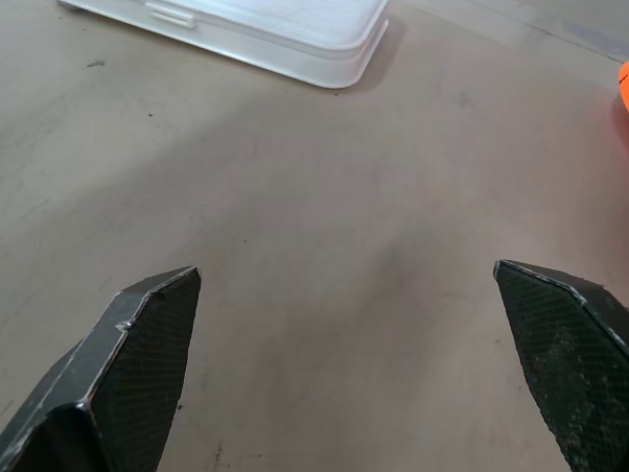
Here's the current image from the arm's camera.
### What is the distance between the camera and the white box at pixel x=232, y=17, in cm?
18.7cm

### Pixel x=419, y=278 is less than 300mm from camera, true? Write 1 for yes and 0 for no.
1

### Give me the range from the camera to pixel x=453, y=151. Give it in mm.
182mm

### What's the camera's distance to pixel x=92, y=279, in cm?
12.8cm

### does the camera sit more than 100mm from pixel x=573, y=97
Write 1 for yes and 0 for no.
1

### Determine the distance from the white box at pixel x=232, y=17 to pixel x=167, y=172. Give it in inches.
3.3in

